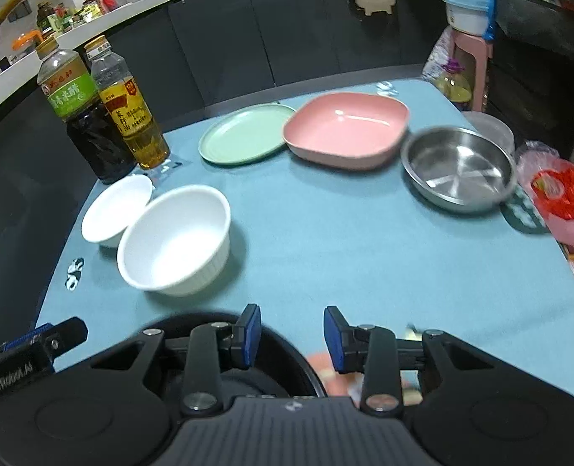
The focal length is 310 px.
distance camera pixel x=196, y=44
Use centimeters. about 132 cm
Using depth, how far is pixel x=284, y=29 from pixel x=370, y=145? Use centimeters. about 131 cm
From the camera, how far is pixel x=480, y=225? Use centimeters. about 25 cm
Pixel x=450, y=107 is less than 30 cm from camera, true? no
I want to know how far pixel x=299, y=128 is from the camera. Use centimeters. about 39 cm
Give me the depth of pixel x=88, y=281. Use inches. about 13 in
